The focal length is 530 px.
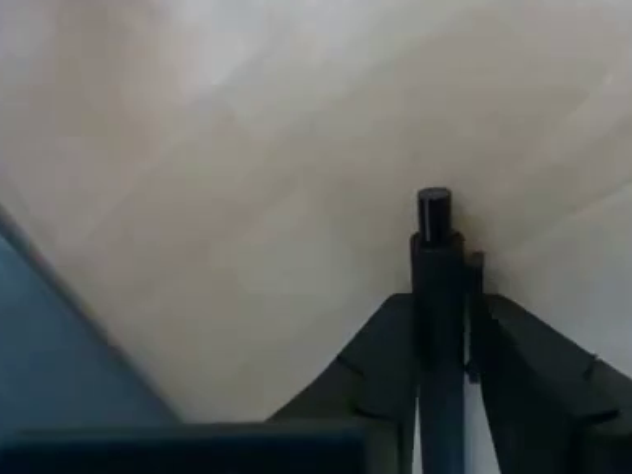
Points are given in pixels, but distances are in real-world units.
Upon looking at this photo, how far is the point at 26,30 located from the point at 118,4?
19mm

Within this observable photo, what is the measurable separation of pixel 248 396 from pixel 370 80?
3.04 inches

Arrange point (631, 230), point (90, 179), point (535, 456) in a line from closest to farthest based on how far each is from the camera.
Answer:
1. point (535, 456)
2. point (631, 230)
3. point (90, 179)

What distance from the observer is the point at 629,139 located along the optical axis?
0.083 meters

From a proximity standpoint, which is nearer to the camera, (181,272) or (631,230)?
(631,230)

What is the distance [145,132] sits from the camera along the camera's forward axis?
0.105 meters

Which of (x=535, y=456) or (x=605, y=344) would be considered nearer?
(x=535, y=456)

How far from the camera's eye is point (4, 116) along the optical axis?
0.111 metres

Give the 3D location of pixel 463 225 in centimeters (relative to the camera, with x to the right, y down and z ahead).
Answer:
(2.8, -0.2, 9.7)

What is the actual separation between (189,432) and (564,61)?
78 millimetres

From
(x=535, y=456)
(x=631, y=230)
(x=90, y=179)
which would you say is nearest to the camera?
(x=535, y=456)

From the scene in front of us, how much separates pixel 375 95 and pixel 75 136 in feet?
0.194

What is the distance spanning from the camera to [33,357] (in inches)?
5.14

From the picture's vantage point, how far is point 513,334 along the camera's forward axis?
7.7 centimetres

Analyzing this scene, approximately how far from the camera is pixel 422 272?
0.095 metres

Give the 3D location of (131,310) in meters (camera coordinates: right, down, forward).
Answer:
(-0.040, 0.016, 0.123)

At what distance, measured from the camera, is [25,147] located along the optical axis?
0.371ft

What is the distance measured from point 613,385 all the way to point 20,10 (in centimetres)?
11.4

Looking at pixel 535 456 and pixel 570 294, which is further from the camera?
pixel 570 294

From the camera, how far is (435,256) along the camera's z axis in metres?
0.093

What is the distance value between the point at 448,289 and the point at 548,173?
0.090 feet

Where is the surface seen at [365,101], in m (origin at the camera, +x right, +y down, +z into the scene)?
(0.009, -0.024, 0.092)

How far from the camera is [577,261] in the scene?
94 mm
